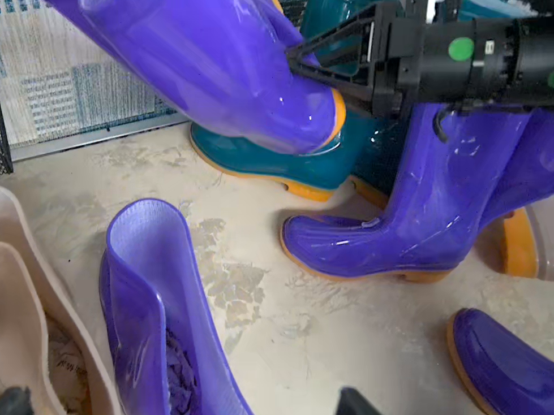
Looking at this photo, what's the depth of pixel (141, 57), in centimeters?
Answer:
22.3 centimeters
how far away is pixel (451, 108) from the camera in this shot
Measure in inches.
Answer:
13.3 inches
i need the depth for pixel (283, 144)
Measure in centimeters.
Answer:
33.8 centimeters
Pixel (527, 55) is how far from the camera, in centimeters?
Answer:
29.7 centimeters
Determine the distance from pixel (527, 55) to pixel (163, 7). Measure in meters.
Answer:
0.244 meters
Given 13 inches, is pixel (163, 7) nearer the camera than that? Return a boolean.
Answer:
True
